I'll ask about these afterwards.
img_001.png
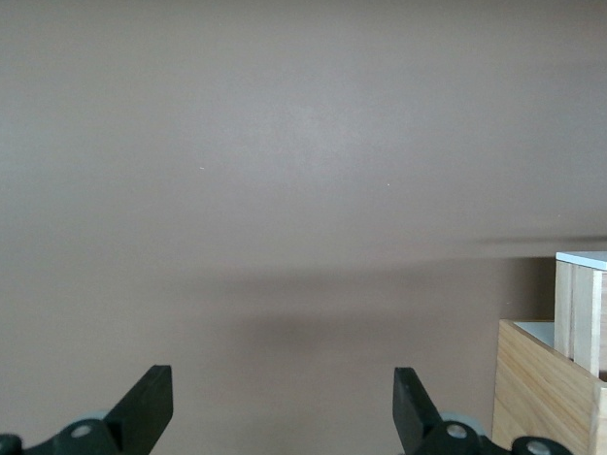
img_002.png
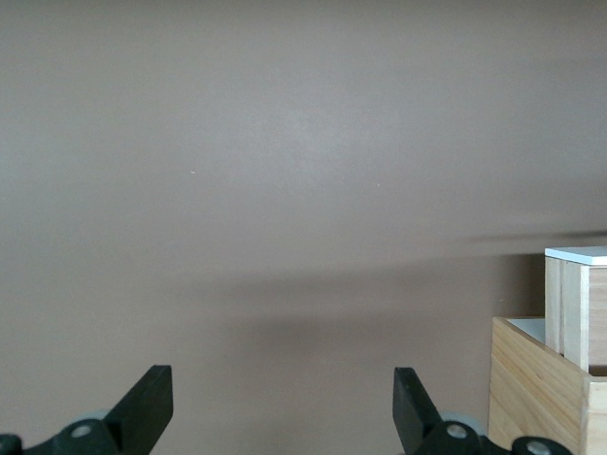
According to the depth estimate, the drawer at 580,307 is 15.3 inches from the camera.
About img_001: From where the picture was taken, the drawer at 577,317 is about 16.3 inches away.
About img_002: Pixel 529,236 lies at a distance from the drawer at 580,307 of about 7.5 inches.
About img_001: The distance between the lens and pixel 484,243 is 22.1 inches.
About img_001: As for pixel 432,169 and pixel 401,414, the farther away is pixel 432,169.
